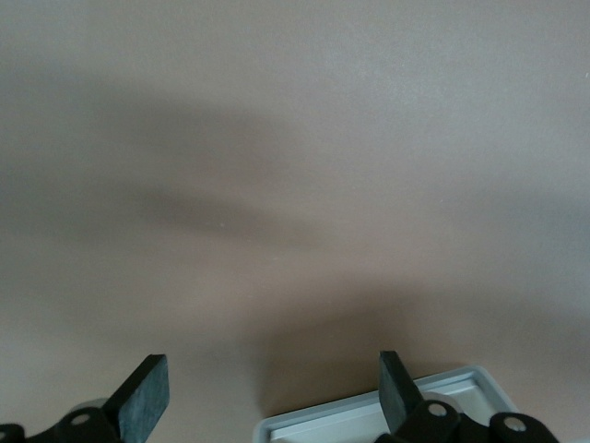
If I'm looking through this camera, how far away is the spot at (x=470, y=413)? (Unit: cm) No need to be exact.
Around 41 centimetres.
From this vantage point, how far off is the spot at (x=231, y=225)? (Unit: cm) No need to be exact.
Around 35 centimetres.
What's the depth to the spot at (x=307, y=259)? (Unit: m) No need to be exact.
Its depth is about 0.37 metres.
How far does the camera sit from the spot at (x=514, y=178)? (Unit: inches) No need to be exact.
14 inches or so.
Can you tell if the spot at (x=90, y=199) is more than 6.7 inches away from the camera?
yes
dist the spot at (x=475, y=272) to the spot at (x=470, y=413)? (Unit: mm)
Looks like 169 millimetres.
